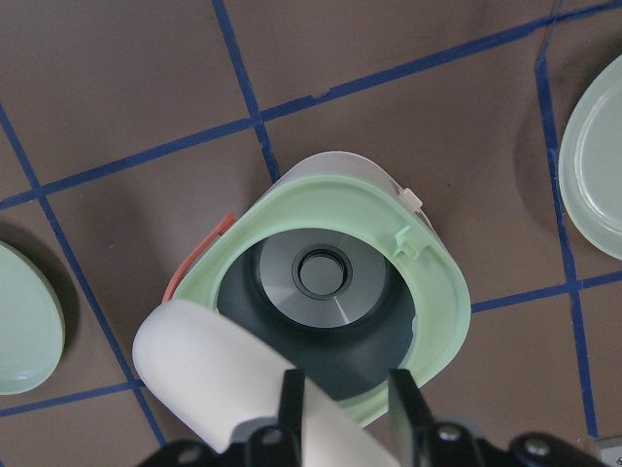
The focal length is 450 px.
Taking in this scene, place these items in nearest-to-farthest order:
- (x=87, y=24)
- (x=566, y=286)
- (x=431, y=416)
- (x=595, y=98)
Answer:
(x=431, y=416)
(x=595, y=98)
(x=87, y=24)
(x=566, y=286)

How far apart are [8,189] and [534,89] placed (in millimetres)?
511

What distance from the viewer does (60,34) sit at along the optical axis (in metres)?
0.400

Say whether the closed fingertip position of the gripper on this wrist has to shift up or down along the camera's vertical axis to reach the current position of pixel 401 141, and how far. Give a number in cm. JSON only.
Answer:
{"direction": "up", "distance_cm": 14.0}

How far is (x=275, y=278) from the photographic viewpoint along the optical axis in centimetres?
39.0

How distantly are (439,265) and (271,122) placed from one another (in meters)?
0.221

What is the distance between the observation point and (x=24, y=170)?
44.8cm

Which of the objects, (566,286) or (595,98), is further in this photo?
(566,286)

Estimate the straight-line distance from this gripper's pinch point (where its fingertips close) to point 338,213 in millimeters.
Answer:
113

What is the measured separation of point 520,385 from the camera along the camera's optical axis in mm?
471

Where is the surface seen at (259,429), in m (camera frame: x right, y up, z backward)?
(-0.015, -0.051, -0.115)

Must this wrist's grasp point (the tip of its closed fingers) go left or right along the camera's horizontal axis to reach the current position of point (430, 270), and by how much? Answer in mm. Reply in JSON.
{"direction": "right", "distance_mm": 54}

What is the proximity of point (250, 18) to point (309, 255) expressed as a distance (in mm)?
207

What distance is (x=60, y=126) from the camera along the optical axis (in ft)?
1.409

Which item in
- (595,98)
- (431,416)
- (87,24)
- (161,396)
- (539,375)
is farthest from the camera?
(539,375)

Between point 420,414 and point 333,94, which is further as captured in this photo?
point 333,94

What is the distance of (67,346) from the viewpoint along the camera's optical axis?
0.519 meters

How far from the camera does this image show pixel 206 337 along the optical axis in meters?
0.201

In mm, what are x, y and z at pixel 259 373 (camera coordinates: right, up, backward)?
(-24, -60, -188)

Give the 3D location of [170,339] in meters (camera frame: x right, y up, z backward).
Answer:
(-0.066, -0.049, -0.202)

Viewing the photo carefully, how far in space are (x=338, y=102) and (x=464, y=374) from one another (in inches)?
12.08

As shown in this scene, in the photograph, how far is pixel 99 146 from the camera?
432mm

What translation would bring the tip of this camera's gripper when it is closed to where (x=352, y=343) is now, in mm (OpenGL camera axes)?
(19, -36, -223)

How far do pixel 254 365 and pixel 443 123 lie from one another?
28.9 cm

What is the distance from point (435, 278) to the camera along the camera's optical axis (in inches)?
10.25

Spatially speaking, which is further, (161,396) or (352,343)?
(352,343)

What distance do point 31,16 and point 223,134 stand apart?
0.647 ft
